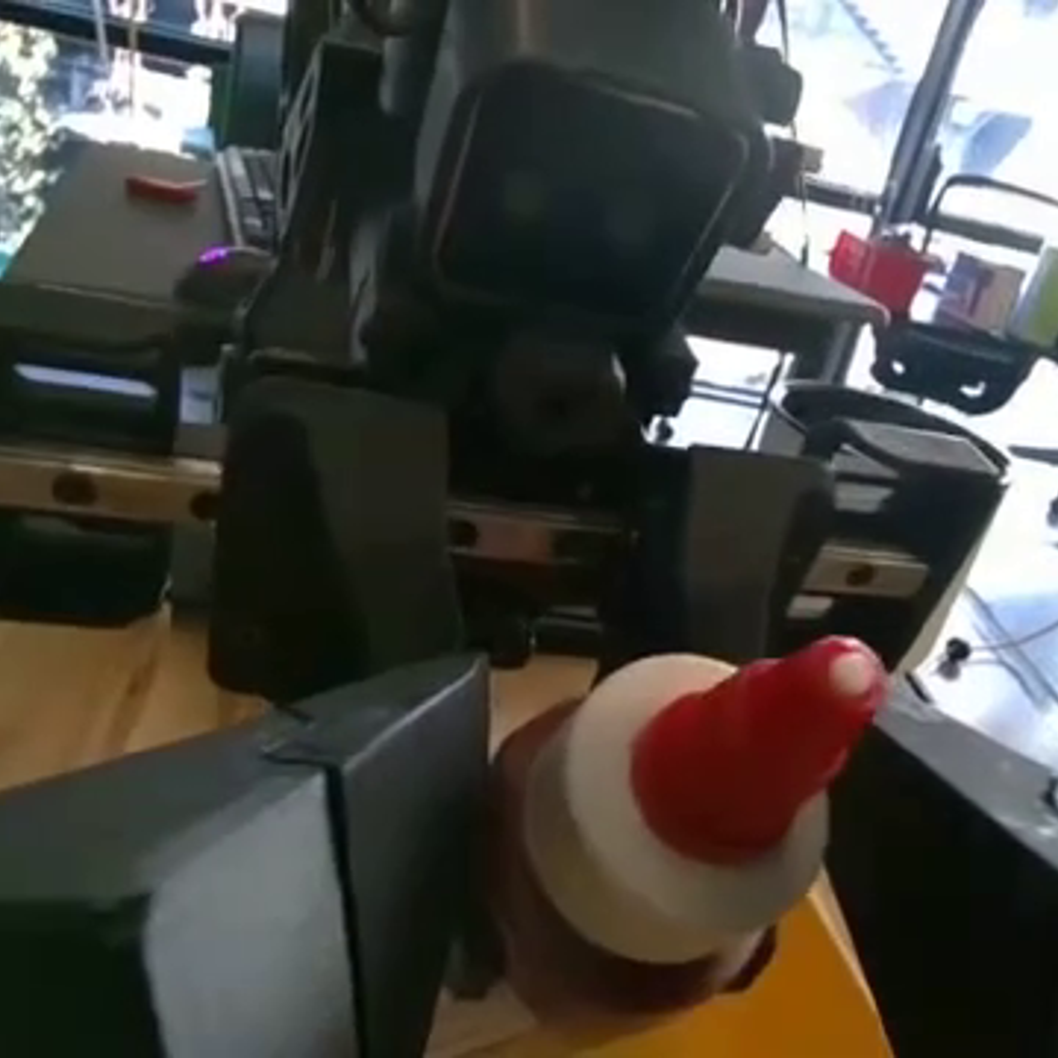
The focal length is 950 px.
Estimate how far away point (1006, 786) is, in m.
0.07
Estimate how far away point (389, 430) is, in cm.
13.9
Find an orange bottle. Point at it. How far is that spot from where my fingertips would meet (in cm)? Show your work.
Where the fingertips would meet: at (656, 692), depth: about 10.9 cm
Orange bottle: at (659, 827), depth: about 8.2 cm
Forward = object depth - fingertip depth = 8.2 - 10.9 = -2.7 cm
Right of the fingertips: about -0.2 cm
Down from the fingertips: about 0.7 cm
Total distance = sqrt(forward^2 + right^2 + down^2) = sqrt((-2.7)^2 + (-0.2)^2 + 0.7^2) = 2.8 cm
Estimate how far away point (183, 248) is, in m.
0.85
